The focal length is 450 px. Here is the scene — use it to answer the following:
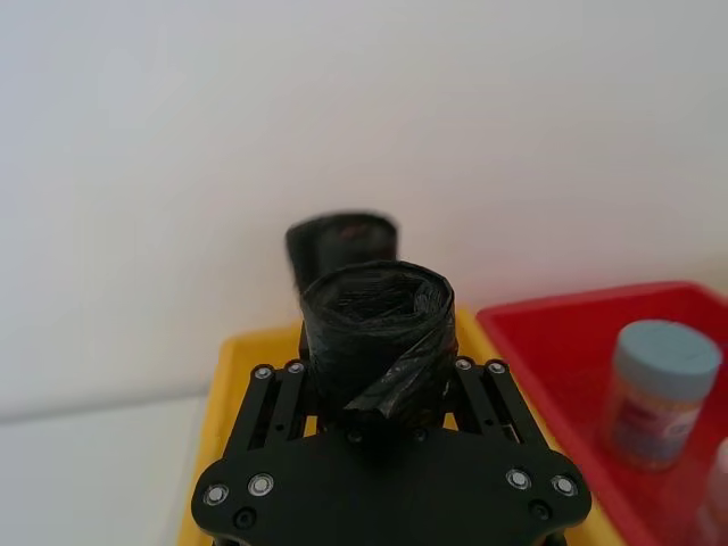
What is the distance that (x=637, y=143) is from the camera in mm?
327

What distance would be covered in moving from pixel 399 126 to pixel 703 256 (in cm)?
30.1

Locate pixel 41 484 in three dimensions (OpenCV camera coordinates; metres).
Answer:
(-0.215, 0.140, 0.296)

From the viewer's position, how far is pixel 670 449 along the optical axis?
0.866ft

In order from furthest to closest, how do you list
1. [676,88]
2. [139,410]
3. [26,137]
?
[139,410]
[676,88]
[26,137]

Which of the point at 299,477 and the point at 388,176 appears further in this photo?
the point at 388,176

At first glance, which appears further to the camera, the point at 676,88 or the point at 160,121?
the point at 676,88

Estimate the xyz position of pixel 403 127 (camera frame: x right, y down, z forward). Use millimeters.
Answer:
(27, -97, 296)

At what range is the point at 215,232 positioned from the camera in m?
0.31

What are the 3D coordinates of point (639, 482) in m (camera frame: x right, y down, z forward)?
(0.168, 0.126, 0.269)

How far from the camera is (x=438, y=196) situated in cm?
32.3

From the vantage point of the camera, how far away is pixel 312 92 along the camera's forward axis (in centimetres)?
27.6

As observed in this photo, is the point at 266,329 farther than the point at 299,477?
Yes

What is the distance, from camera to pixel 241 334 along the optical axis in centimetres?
34.1

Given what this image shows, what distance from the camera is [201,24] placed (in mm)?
250

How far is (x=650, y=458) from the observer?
0.887 ft

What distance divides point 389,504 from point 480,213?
26.2 centimetres

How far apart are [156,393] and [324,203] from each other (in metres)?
0.21

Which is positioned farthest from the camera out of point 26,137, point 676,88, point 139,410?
point 139,410

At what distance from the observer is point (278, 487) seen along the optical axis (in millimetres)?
114

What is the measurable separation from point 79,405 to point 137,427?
57 mm

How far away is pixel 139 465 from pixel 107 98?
9.50 inches

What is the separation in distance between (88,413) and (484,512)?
35.3 centimetres
